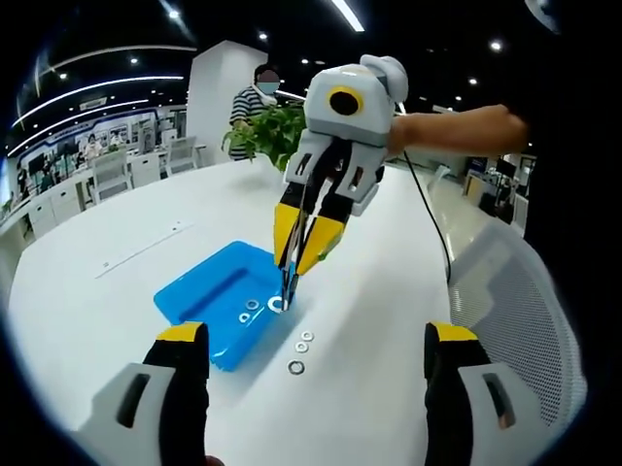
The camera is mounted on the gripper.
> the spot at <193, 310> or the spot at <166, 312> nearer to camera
spot at <166, 312>
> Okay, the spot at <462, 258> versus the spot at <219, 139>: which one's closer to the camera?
spot at <462, 258>
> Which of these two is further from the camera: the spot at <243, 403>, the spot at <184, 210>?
spot at <184, 210>
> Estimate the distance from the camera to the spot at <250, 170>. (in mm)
1010
